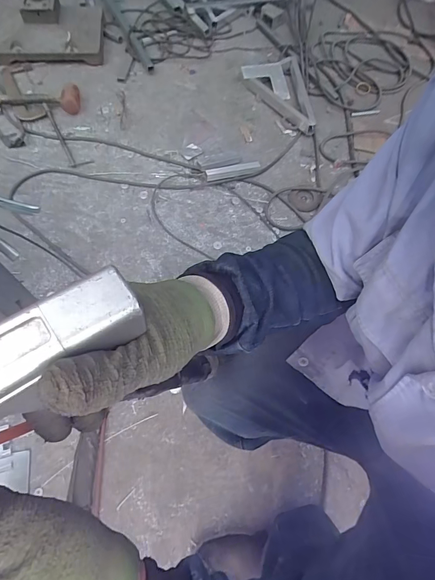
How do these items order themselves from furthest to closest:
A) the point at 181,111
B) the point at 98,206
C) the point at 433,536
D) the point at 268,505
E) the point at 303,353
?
the point at 181,111 > the point at 98,206 > the point at 268,505 > the point at 303,353 > the point at 433,536

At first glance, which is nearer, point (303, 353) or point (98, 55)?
point (303, 353)

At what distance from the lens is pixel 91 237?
1043 mm

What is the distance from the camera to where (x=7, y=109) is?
1.267 meters

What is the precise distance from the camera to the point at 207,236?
1078mm

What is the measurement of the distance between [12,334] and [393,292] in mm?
268

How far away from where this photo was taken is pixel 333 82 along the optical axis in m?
1.526

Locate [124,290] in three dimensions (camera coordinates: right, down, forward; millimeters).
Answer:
(-48, 0, 179)

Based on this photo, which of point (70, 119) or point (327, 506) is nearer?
point (327, 506)

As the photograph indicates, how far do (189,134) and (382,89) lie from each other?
2.979 feet

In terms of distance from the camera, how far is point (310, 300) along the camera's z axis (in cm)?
36.9

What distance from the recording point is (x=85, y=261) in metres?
0.999

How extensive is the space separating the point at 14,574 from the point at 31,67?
1.712 metres

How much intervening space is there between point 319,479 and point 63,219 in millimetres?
989

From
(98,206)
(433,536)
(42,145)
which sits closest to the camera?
(433,536)

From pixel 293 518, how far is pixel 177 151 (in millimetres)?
1135

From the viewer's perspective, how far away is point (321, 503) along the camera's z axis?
0.769 meters

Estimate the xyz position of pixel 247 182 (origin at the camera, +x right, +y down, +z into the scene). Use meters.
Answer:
(0.101, -0.368, 1.191)

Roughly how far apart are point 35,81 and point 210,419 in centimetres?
146.5

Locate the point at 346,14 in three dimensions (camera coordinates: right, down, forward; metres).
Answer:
(0.692, -1.481, 1.877)

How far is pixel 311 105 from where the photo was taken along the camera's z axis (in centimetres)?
143.6

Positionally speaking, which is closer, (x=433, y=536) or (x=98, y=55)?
(x=433, y=536)

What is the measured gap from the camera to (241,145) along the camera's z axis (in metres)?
1.287
